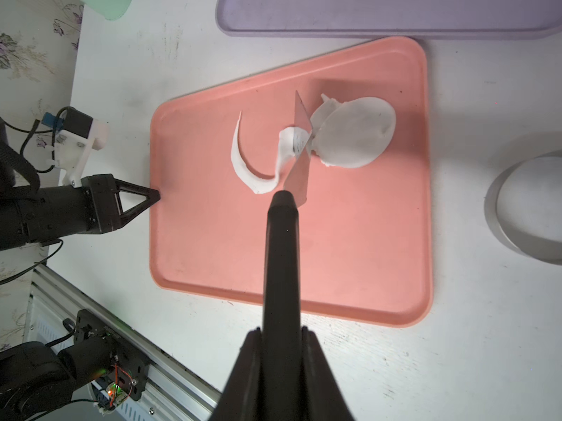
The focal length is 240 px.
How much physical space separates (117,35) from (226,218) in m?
0.408

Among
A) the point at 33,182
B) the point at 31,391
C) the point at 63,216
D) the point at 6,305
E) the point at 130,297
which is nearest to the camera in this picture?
the point at 33,182

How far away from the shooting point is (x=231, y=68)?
330 millimetres

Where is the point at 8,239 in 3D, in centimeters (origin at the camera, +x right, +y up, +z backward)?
(-27.7, -2.7, -23.4)

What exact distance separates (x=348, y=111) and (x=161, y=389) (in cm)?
46.8

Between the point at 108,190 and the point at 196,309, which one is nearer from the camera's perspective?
the point at 108,190

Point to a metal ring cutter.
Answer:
[535,251]

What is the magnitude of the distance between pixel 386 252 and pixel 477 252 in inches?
2.97

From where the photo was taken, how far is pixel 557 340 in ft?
0.648

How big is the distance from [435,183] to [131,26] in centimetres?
54.3

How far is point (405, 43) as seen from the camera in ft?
0.797

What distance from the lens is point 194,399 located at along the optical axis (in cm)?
34.4

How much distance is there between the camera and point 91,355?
0.374 meters

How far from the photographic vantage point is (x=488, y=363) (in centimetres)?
21.5

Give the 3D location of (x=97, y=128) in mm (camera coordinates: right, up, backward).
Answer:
(-241, 100, -304)

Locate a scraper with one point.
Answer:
(281,254)

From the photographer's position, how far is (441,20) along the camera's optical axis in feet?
0.764

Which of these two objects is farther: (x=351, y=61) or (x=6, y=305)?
(x=6, y=305)

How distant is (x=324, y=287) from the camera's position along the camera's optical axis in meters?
0.272
